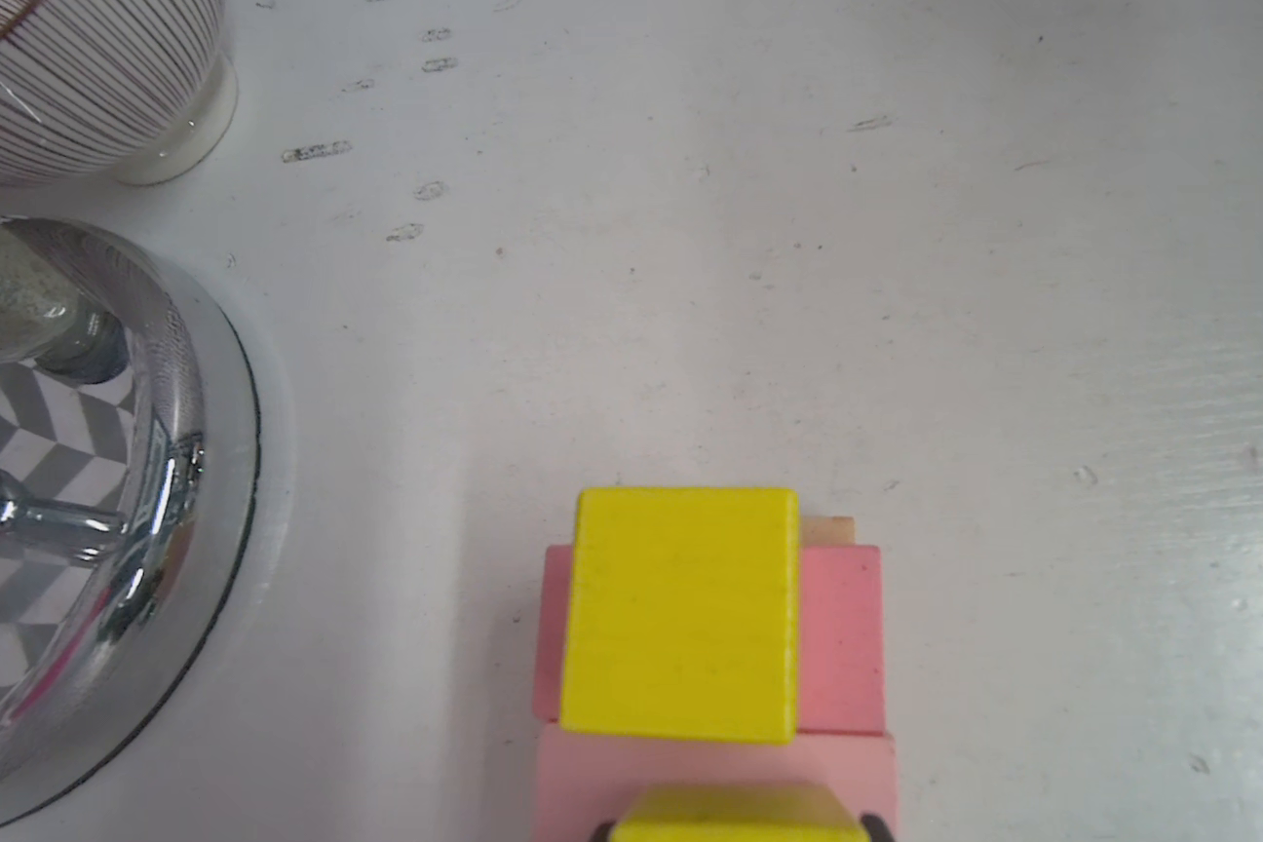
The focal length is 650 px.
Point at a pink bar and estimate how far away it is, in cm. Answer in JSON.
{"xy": [838, 765], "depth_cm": 10.6}
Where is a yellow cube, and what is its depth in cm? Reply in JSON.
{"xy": [682, 583], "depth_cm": 8.6}
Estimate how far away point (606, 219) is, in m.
0.171
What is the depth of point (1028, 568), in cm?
13.6
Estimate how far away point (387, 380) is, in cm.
17.0
